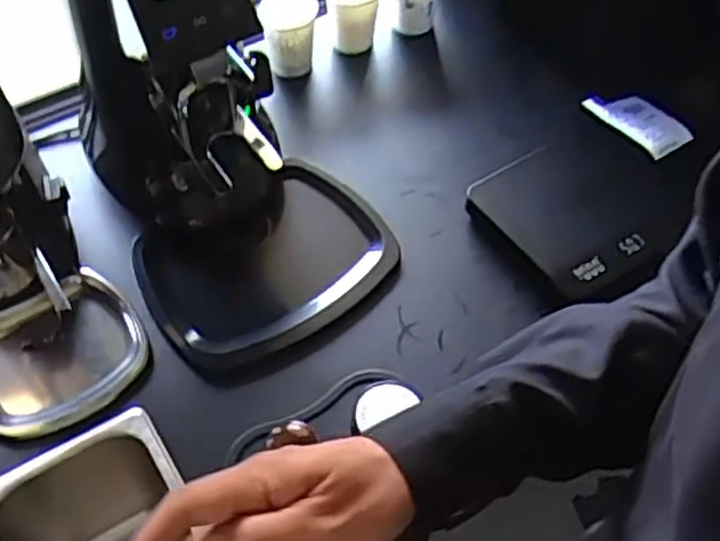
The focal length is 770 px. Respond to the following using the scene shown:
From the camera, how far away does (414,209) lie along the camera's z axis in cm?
81.8

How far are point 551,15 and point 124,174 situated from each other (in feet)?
1.656

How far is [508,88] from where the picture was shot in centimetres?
91.4

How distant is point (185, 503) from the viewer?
356mm

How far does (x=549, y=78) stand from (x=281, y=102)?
1.011ft

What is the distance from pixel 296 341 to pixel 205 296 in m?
0.127

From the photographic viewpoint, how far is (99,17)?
2.094 ft

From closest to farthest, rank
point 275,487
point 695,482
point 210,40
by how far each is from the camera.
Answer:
point 695,482, point 275,487, point 210,40

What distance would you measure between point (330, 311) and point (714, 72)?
470mm

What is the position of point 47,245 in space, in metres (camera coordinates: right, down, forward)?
(-0.286, -0.022, 0.680)

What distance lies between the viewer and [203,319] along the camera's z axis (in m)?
0.786

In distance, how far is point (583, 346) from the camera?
44.9 cm

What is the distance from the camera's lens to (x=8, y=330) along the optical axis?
697 millimetres

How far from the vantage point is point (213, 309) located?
0.787m

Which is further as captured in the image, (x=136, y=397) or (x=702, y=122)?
(x=702, y=122)

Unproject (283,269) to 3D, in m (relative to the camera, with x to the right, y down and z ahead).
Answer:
(-0.083, 0.000, 0.821)

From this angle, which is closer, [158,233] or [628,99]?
[158,233]

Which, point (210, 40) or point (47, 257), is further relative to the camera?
point (47, 257)

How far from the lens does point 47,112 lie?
85.2 cm

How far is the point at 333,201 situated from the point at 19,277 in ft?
1.058

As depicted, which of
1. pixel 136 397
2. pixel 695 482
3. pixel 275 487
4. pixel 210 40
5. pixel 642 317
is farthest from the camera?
pixel 136 397

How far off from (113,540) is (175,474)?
167 millimetres

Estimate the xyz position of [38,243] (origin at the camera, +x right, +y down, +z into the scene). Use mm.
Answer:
(-288, -24, 664)
